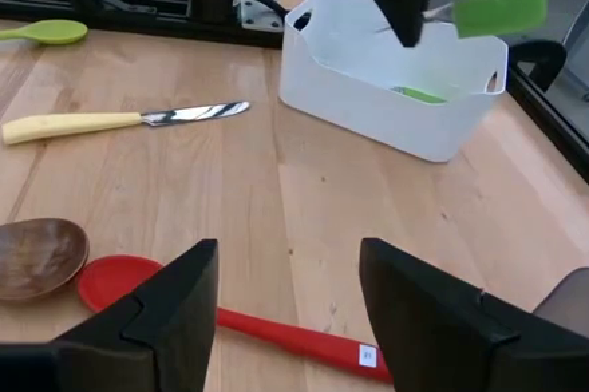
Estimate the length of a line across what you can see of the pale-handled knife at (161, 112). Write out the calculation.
Real span ≈ 21.4 cm
Opposite edges: (3, 132), (248, 102)
Span in pixels = √((248 − 3)² + (132 − 102)²) = 247 px
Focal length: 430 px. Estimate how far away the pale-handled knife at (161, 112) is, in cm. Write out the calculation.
Distance from the camera = focal length × real span / span in pixels = 430 × 21.4 / 247 = 37.3 cm
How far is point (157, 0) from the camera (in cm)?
52.7
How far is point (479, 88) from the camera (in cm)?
43.7
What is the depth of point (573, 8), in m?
3.436
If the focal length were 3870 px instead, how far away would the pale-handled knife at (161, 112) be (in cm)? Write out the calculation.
Distance from the camera = focal length × real span / span in pixels = 3870 × 21.4 / 247 = 335.3 cm
